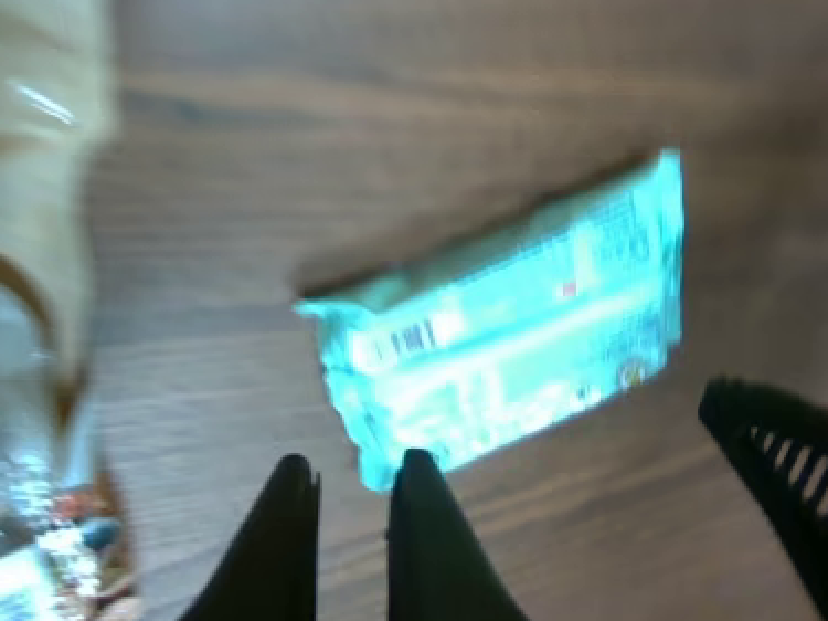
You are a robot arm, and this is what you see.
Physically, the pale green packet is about 12.6 cm in length.
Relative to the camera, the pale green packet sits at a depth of 23.1 cm.
